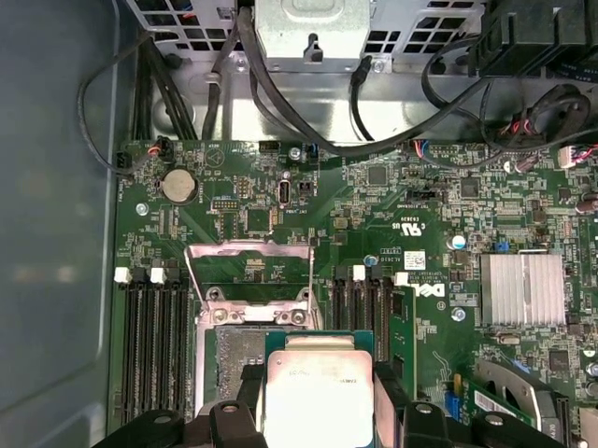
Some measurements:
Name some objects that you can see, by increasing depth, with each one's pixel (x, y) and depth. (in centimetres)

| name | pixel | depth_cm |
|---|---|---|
| black cable | [249, 39] | 16.5 |
| silver heatsink | [519, 289] | 21.6 |
| black cable | [123, 54] | 21.6 |
| black memory slot | [130, 343] | 21.7 |
| black memory slot | [177, 349] | 21.8 |
| black memory slot | [387, 292] | 21.8 |
| black memory slot | [162, 295] | 21.9 |
| black memory slot | [368, 302] | 22.0 |
| black memory slot | [362, 313] | 22.0 |
| green expansion card | [197, 336] | 22.0 |
| black memory slot | [348, 306] | 22.0 |
| black memory slot | [147, 307] | 22.1 |
| black memory slot | [182, 296] | 22.2 |
| black memory slot | [338, 287] | 22.2 |
| black cable | [431, 95] | 22.4 |
| black cable | [360, 76] | 23.8 |
| black cable | [168, 89] | 24.3 |
| black cable | [214, 90] | 25.1 |

